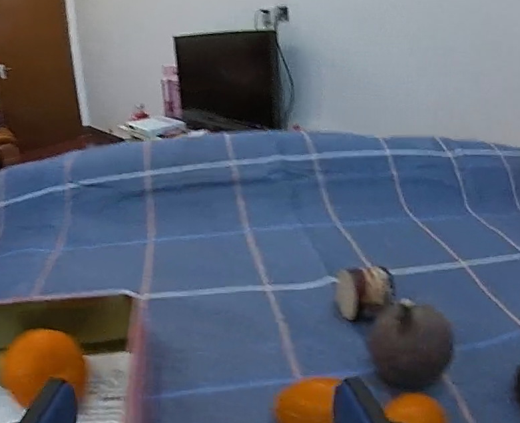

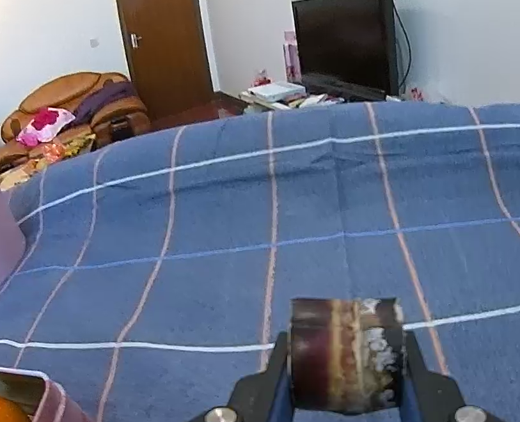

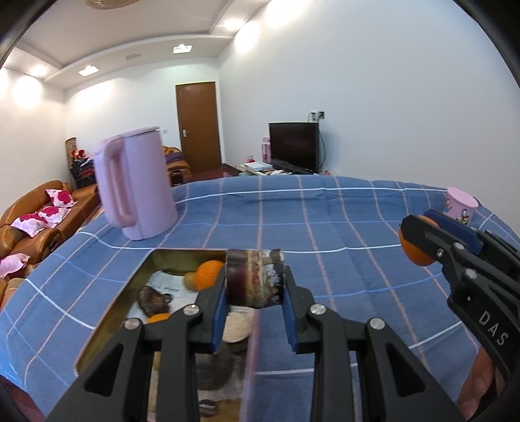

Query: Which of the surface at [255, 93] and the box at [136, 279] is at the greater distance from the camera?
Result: The surface at [255, 93]
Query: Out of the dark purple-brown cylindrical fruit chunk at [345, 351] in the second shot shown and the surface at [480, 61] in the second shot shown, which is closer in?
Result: The dark purple-brown cylindrical fruit chunk at [345, 351] in the second shot shown
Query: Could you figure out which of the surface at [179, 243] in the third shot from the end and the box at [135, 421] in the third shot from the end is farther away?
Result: The surface at [179, 243] in the third shot from the end
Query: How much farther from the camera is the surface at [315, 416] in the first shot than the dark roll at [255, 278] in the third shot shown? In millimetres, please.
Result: 67mm
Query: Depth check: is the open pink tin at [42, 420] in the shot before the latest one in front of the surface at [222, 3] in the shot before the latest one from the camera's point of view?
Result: Yes
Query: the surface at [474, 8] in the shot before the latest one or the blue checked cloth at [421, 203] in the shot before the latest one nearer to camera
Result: The blue checked cloth at [421, 203] in the shot before the latest one
